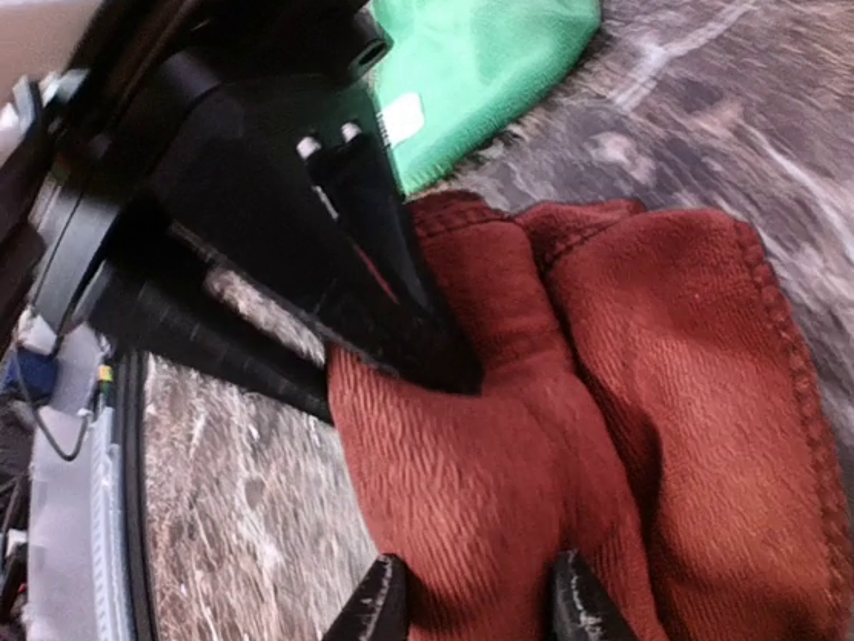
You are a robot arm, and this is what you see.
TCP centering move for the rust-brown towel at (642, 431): Right: 1.3 inches, then up: 0.8 inches.
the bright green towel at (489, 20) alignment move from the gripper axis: Right: 0.2 inches, then up: 4.4 inches.
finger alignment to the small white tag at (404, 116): Left: 1.4 inches, then up: 2.7 inches.
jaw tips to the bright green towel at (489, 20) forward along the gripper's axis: 6.7 inches.
